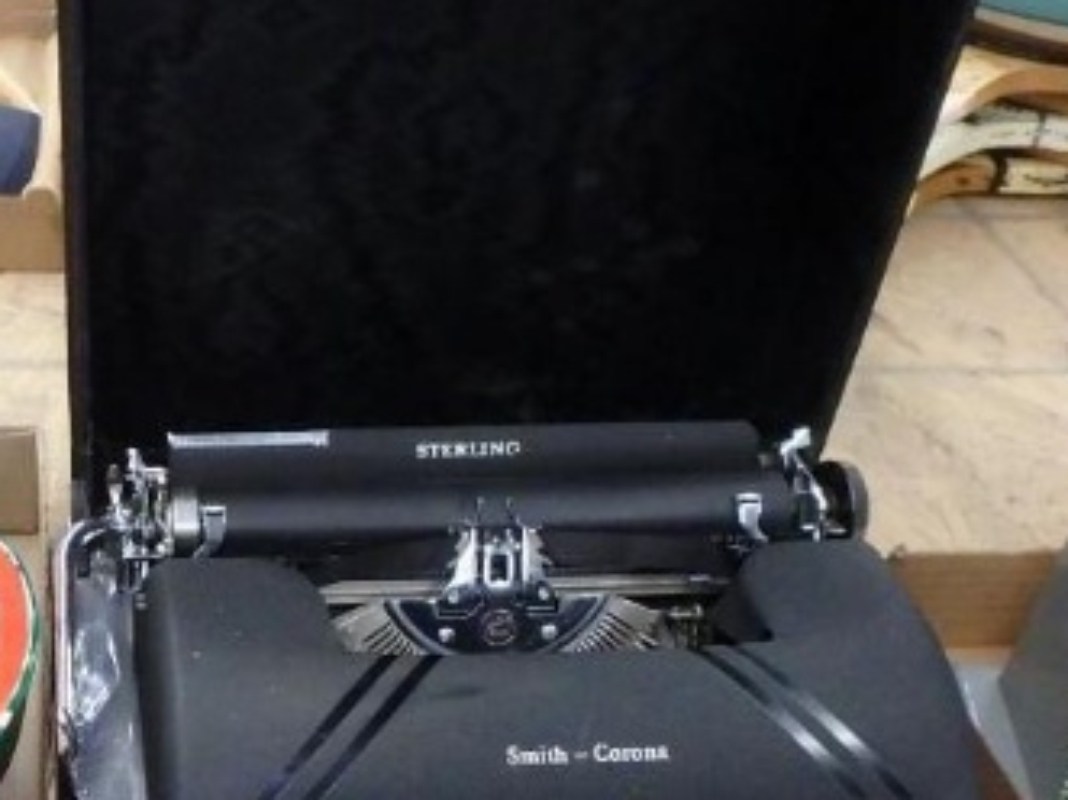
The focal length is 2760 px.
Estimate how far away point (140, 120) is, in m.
0.965
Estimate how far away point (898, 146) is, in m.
1.020
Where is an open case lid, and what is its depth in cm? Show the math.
Position in the image: (498, 98)
Endpoints: (66, 162), (963, 33)
Apparent span = √((963 - 66)² + (162 - 33)²) = 906 px
Physical span ≈ 32.7 cm
Depth = focal length × physical span / apparent span = 2760 × 32.7 / 906 = 99.6 cm
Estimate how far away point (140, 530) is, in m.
0.969
